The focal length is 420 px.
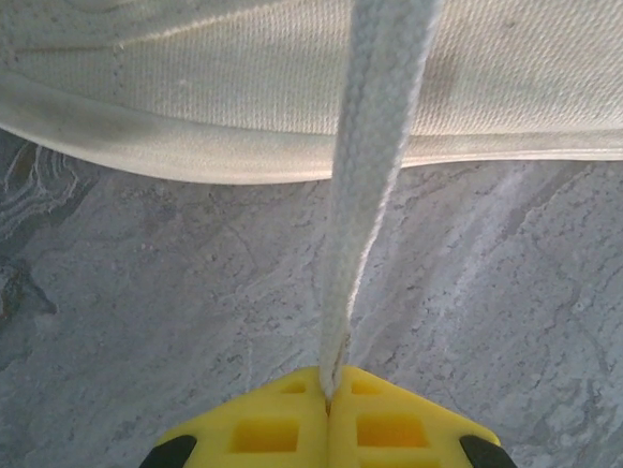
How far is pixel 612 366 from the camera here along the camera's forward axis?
0.454ft

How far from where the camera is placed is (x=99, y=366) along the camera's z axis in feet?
0.423

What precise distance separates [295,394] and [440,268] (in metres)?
0.071

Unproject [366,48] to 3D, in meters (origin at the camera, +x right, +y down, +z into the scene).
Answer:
(0.008, -0.027, 0.060)

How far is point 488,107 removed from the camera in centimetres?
7.8

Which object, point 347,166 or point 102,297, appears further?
point 102,297

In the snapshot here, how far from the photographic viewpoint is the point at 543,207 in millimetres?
131

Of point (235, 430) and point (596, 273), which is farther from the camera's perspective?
point (596, 273)

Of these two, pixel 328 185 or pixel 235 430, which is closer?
pixel 235 430

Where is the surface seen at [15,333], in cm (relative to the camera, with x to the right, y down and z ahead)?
(-8.8, 3.0, 12.6)

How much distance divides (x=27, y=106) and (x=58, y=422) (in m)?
0.098

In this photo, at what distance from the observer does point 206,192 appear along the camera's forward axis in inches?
4.90

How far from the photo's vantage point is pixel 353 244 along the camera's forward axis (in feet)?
0.238

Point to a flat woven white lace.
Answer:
(372, 137)

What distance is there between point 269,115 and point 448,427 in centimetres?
6.3

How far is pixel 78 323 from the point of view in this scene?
5.00 inches

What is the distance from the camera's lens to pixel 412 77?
0.060 m

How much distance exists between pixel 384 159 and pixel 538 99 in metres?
0.034
